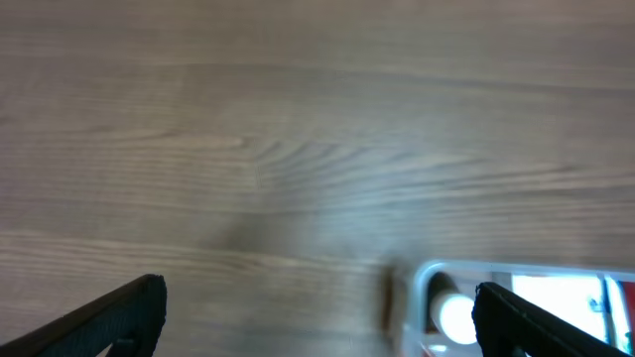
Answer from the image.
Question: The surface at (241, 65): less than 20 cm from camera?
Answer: nope

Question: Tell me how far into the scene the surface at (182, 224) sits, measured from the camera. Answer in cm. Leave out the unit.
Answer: 33.6

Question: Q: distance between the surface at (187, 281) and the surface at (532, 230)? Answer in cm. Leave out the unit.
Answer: 36.7

